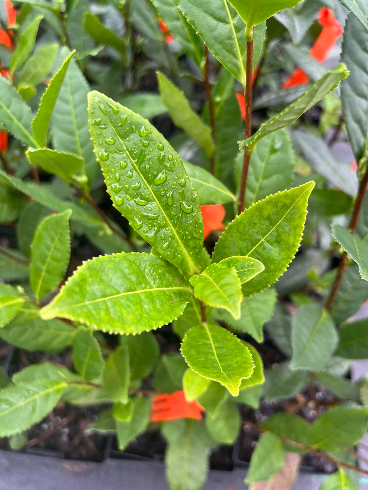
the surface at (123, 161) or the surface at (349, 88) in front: The surface at (123, 161)
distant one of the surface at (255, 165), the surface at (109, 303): The surface at (255, 165)
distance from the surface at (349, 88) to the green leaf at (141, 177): 138mm
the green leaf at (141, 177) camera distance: 201mm
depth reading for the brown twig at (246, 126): 219mm
